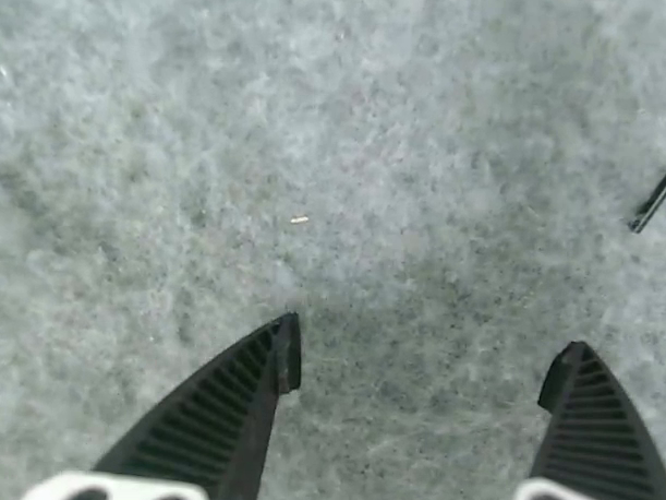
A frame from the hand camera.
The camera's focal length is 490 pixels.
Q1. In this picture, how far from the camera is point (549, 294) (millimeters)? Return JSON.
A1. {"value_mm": 134}

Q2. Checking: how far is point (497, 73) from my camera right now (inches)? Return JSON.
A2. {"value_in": 5.0}

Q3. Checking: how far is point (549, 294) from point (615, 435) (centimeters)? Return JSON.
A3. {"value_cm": 5.3}

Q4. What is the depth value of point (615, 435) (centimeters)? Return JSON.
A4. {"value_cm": 8.6}

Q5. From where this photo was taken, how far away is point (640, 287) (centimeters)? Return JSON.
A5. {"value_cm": 13.8}

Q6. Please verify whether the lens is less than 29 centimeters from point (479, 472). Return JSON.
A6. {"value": true}

